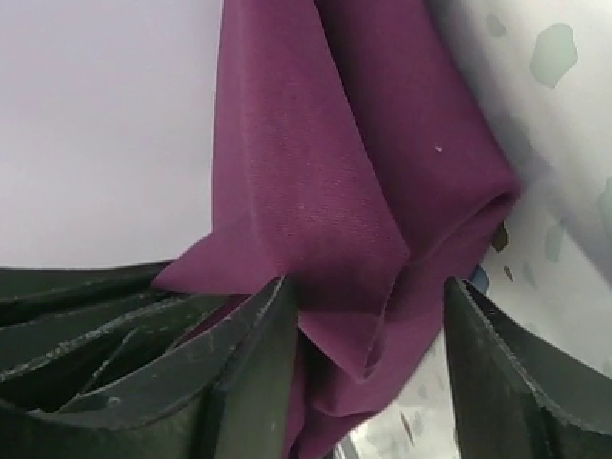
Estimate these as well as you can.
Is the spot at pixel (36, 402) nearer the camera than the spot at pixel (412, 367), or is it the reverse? That's the spot at pixel (36, 402).
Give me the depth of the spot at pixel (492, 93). Maybe 174 millimeters.
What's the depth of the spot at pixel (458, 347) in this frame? Somewhere near 119 millimeters.
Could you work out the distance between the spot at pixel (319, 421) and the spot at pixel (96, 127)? Around 483 millimeters, point to point.
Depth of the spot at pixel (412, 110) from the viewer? Approximately 163 millimeters.
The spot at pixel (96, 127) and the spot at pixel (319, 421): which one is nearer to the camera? The spot at pixel (319, 421), it seems.
